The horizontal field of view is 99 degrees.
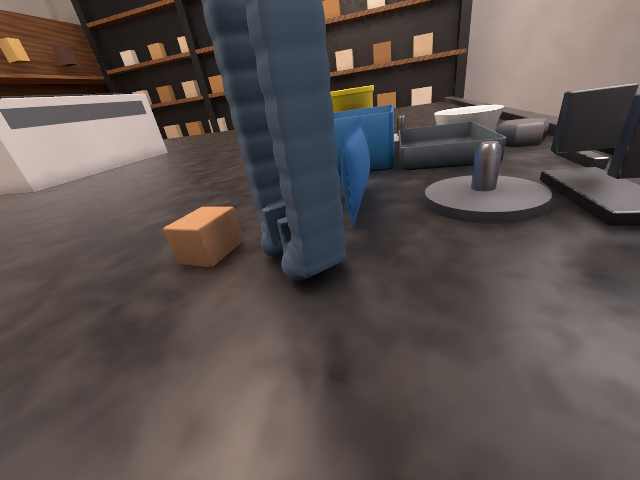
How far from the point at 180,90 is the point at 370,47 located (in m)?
2.228

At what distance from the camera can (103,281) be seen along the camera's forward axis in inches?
9.58

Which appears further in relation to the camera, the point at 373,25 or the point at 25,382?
the point at 373,25

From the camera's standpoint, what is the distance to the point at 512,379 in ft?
0.385

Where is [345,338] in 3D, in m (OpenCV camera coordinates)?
(0.014, 0.054, 0.149)

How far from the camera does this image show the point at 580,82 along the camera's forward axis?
109.80 inches

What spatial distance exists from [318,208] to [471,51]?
3.694 meters

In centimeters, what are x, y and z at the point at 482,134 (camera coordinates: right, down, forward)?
(27.7, -18.0, 46.8)

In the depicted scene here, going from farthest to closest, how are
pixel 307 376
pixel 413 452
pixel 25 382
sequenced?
pixel 25 382
pixel 307 376
pixel 413 452

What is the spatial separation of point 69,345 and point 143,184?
1.747ft

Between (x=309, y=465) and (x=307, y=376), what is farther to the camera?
(x=307, y=376)

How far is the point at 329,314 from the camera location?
0.167m

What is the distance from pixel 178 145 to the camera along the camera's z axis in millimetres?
1396

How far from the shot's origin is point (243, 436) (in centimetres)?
11.2

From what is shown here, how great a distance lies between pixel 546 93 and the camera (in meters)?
2.892

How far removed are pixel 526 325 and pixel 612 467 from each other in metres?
0.061

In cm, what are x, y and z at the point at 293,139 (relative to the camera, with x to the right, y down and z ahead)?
(-1.4, -5.3, 14.5)

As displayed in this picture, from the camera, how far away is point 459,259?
19.9 centimetres

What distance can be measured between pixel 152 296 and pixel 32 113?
0.885 meters

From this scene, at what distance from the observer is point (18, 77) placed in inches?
101.88

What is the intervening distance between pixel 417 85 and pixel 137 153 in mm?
2620

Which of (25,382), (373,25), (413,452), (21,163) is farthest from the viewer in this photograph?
(373,25)
